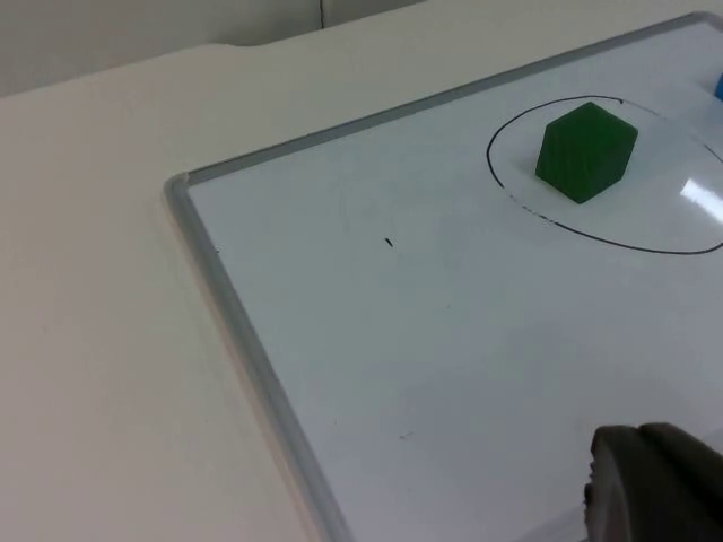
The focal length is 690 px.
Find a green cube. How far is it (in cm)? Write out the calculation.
Position in the image: (586, 150)
Endpoints: (559, 191), (608, 112)
Apparent size = sqrt((608 - 559)^2 + (191 - 112)^2) = 93 px
Physical size: about 6.9 cm
Distance = focal length * physical size / apparent size = 690 * 6.9 / 93 = 51.2 cm
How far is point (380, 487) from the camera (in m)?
0.400
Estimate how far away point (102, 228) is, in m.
0.544
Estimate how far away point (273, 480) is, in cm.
40.5
